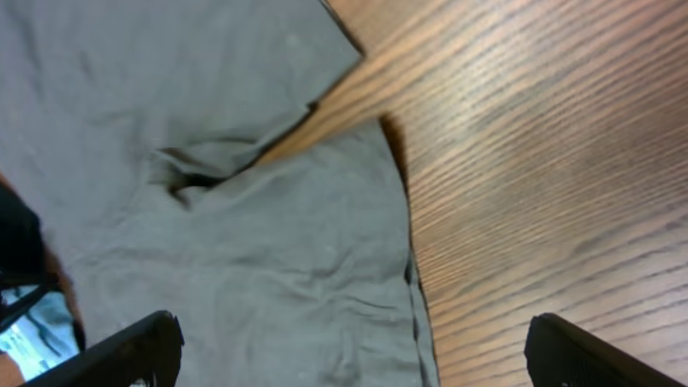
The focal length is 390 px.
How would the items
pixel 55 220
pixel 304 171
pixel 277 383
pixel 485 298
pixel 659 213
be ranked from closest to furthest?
pixel 659 213, pixel 485 298, pixel 304 171, pixel 277 383, pixel 55 220

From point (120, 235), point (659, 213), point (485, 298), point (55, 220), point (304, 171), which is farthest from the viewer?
point (55, 220)

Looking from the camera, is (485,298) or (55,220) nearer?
(485,298)

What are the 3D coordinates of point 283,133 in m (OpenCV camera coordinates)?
(-0.047, -0.046, 0.305)

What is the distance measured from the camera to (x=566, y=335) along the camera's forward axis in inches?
3.07

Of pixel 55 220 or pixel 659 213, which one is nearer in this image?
pixel 659 213

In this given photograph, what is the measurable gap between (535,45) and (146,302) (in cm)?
47.6

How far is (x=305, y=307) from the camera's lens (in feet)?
1.115

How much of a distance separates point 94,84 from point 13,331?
0.502 meters

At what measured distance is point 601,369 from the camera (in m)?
0.067

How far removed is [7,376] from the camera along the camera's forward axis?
792 millimetres

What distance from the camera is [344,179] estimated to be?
11.28 inches

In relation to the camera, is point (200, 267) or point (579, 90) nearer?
point (579, 90)

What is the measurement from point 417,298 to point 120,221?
35.0cm

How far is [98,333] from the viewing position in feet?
1.814

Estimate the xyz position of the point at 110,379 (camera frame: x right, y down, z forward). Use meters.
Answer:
(-0.041, 0.033, 0.070)

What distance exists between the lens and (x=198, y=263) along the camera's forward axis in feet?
1.311

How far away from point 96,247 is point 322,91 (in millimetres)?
385

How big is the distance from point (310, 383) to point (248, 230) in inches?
5.99

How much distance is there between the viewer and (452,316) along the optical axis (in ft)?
0.918

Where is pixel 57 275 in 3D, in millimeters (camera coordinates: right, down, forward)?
(-402, 114, 556)

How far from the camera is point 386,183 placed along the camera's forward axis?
265mm

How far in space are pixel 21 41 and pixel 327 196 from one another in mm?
412
